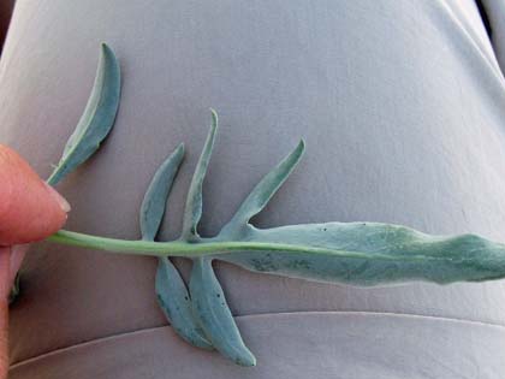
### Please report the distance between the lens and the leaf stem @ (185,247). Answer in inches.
Roughly 10.6 in.

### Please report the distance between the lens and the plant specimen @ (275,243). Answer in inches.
Roughly 10.1 in.

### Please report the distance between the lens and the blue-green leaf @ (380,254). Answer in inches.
Roughly 9.7 in.

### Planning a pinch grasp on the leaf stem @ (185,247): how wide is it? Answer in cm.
Roughly 0.4 cm.

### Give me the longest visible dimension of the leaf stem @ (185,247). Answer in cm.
Roughly 9.4 cm.

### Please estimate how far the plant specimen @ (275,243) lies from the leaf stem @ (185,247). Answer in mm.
Roughly 27 mm.

